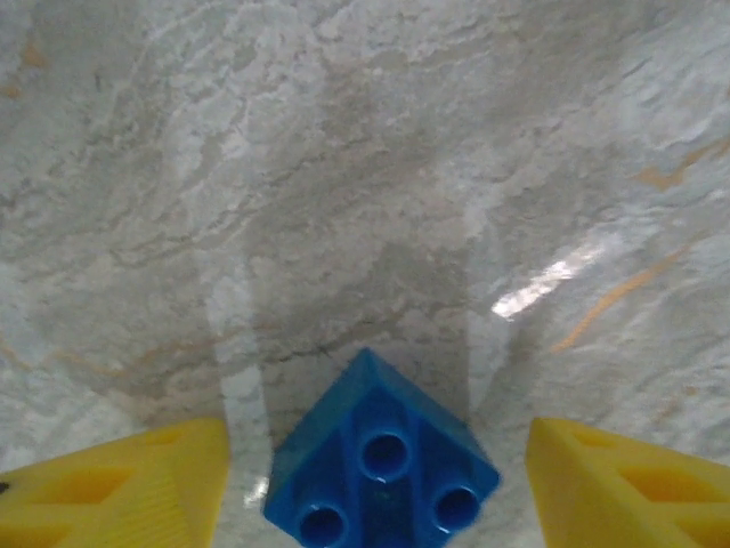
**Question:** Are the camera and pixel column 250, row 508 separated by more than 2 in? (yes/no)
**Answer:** Yes

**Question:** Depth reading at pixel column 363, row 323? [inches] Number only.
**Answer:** 3.7

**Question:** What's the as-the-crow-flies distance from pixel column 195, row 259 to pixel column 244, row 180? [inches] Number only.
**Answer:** 0.7

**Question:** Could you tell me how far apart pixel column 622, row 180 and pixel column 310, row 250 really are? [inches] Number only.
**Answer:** 2.6

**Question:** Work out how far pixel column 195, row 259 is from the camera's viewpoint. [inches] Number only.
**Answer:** 3.5

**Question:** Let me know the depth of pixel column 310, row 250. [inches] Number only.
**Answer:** 3.5

